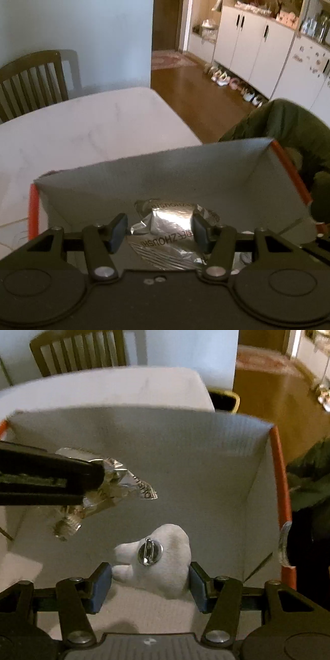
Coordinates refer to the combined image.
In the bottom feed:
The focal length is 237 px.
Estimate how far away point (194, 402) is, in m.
0.365
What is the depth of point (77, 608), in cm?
7.1
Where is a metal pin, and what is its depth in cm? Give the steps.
Pixel: (155, 561)
Edges: (143, 565), (156, 540)
Size in pixels = √((156 - 143)² + (565 - 540)²) = 28 px
Real size ≈ 1.5 cm
Depth = focal length · real size / size in pixels = 237 · 1.5 / 28 = 12.7 cm
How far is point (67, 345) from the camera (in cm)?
84.7
